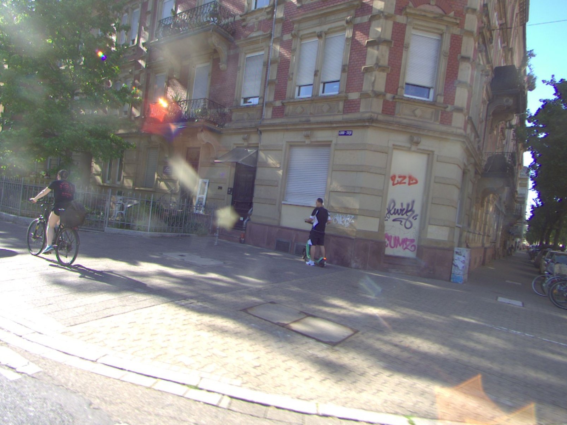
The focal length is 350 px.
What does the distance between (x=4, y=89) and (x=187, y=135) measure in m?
6.55

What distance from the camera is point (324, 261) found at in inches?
376

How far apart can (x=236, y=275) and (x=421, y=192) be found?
680cm

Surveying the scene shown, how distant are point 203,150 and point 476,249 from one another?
536 inches

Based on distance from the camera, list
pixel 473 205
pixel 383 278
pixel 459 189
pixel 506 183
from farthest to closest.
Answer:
pixel 506 183 → pixel 473 205 → pixel 459 189 → pixel 383 278

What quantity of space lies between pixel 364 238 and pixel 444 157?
3.57m

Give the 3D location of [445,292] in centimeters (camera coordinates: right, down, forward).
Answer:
(394, 188, 867)

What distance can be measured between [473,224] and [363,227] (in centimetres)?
937

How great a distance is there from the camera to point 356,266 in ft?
34.2

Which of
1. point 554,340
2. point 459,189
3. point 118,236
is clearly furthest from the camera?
point 459,189

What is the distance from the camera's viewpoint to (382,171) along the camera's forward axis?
35.1 ft

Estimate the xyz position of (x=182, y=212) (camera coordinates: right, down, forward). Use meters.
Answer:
(-3.87, 0.00, 13.20)

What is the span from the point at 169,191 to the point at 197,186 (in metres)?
1.88

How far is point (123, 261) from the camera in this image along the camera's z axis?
24.0ft

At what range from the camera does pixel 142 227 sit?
40.4ft

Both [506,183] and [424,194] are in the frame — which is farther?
[506,183]

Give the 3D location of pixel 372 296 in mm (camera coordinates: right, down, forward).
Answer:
(1764, 1613, 7050)

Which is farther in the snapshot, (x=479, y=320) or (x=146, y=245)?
(x=146, y=245)

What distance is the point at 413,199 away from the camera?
437 inches

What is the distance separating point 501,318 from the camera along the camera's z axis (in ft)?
22.5

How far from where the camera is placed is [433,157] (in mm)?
11081

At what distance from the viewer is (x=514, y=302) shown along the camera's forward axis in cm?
867

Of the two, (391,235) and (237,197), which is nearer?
(391,235)
